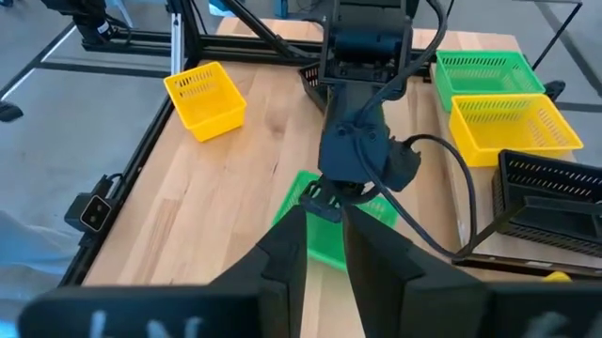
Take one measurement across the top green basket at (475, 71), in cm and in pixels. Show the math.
Physical size ~ 15.7 cm
Edge pixels: (435, 83), (527, 64)
Size in pixels = sqrt((527 - 435)**2 + (83 - 64)**2) = 94 px
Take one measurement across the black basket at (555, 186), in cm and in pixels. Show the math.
Physical size ~ 11.4 cm
Edge pixels: (542, 242), (558, 160)
Size in pixels = sqrt((558 - 542)**2 + (242 - 160)**2) = 84 px
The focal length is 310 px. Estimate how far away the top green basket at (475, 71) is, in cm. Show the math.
Depth = focal length * physical size / size in pixels = 310 * 15.7 / 94 = 51.8 cm
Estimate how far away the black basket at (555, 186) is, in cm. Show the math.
Depth = focal length * physical size / size in pixels = 310 * 11.4 / 84 = 42.1 cm
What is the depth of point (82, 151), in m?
1.705
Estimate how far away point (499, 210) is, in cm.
40.5
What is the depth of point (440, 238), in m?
0.455
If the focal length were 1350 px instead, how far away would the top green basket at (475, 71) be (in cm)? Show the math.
Depth = focal length * physical size / size in pixels = 1350 * 15.7 / 94 = 225.5 cm
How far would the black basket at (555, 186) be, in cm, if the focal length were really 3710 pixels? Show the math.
Depth = focal length * physical size / size in pixels = 3710 * 11.4 / 84 = 503.5 cm
